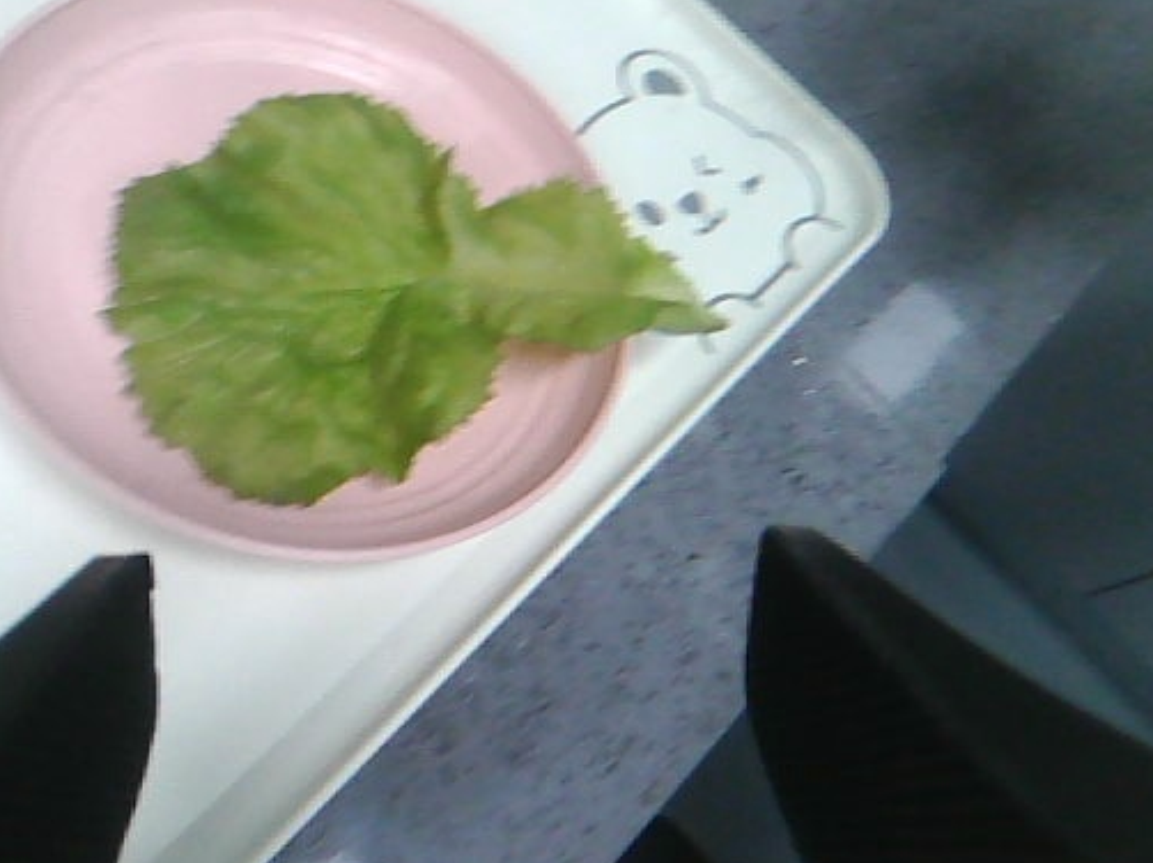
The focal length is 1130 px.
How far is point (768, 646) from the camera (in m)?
0.111
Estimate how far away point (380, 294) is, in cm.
32.5
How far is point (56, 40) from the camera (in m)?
0.347
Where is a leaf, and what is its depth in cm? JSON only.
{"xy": [315, 288], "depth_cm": 32.1}
